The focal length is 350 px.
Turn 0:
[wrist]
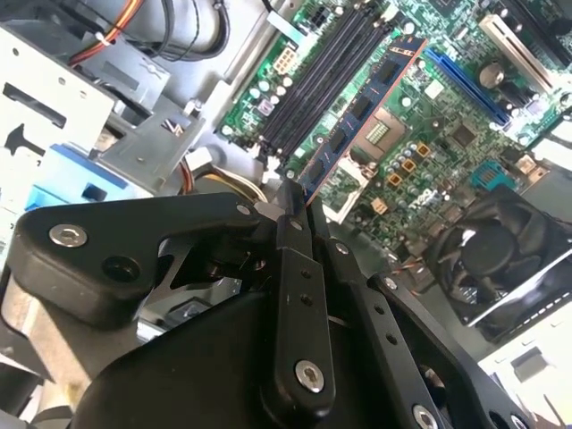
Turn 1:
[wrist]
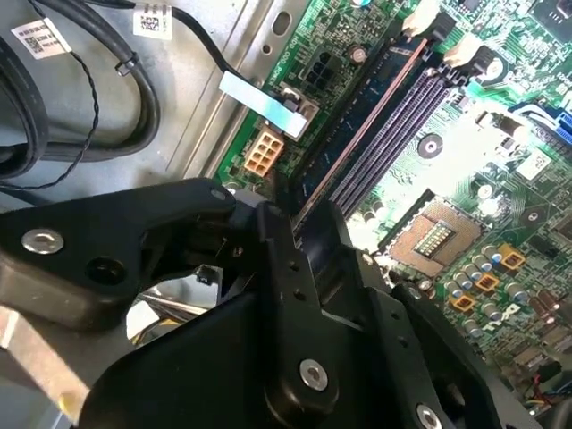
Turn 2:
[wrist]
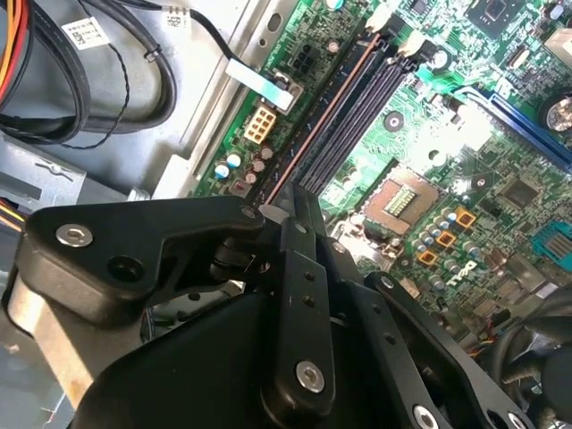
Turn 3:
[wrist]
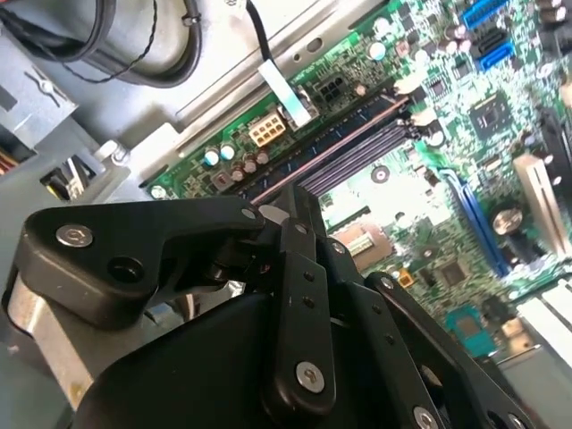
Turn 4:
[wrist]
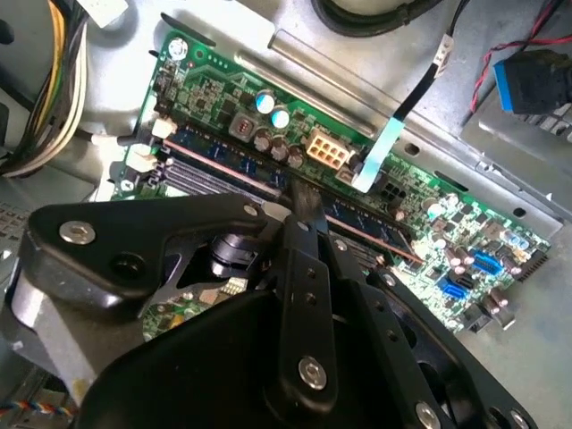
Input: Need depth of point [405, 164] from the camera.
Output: about 18.3 cm
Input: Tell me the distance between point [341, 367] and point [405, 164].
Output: about 13.3 cm
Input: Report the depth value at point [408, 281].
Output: about 22.3 cm
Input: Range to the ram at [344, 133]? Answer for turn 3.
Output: about 17.9 cm
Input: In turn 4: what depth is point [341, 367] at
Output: about 7.6 cm
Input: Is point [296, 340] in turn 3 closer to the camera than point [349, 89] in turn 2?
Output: yes
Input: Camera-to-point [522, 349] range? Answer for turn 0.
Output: about 23.9 cm
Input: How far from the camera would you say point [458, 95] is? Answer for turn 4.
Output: about 18.2 cm
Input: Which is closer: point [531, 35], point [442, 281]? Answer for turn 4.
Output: point [531, 35]
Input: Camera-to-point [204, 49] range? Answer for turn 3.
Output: about 19.6 cm
